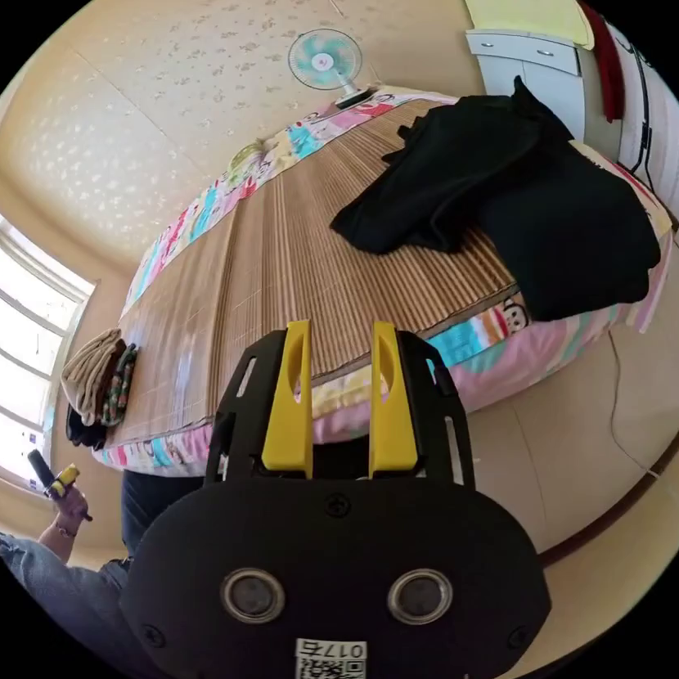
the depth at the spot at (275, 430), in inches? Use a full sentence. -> The range from the camera to the spot at (275, 430) is 2.7 inches.
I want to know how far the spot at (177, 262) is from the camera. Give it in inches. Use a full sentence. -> The spot at (177, 262) lies at roughly 31.0 inches from the camera.
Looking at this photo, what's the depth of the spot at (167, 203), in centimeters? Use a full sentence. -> The distance between the lens and the spot at (167, 203) is 114.0 centimeters.
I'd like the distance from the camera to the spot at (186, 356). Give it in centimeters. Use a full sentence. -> The z-distance from the camera to the spot at (186, 356) is 45.1 centimeters.
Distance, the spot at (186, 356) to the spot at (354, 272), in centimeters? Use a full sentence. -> From the spot at (186, 356) to the spot at (354, 272) it is 41.6 centimeters.
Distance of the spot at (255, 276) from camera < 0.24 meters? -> no
